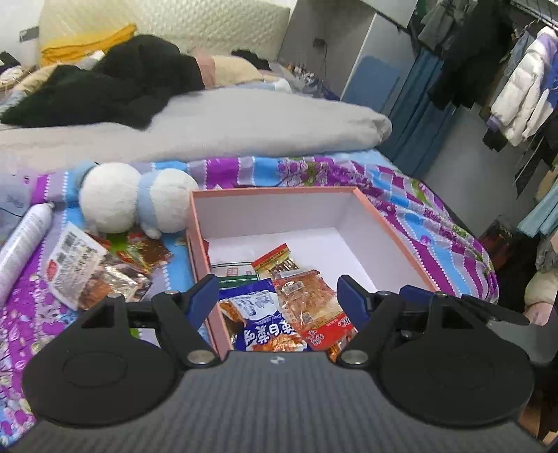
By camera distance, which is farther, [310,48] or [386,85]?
[310,48]

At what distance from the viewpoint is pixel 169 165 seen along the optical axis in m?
0.523

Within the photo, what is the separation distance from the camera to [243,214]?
18.35 inches

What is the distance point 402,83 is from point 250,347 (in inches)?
101.62

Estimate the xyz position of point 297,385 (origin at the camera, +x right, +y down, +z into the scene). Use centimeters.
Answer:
(0.4, 3.7, 5.0)

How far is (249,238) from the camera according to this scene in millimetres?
509

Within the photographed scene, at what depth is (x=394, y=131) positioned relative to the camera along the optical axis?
235.7 cm

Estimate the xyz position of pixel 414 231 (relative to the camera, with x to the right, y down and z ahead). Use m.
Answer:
(0.389, 0.033, 0.681)

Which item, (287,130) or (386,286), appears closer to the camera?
(386,286)

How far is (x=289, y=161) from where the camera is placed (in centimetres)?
64.8

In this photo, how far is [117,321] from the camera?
70 mm

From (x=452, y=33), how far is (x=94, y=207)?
6.178 ft

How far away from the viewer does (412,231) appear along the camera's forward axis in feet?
2.227

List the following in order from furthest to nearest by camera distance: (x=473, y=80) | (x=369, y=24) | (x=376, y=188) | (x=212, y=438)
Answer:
(x=369, y=24), (x=473, y=80), (x=376, y=188), (x=212, y=438)

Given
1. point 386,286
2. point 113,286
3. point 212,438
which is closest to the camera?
point 212,438

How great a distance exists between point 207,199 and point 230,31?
170.3 cm

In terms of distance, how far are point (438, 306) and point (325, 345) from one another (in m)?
0.297

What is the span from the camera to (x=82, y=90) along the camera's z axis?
494 mm

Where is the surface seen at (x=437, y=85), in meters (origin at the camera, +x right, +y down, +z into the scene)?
(0.935, -0.793, 1.186)

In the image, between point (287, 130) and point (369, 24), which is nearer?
point (287, 130)

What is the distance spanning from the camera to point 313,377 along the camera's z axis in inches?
2.09

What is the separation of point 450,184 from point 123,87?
100.57 inches

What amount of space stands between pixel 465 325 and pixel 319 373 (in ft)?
0.194
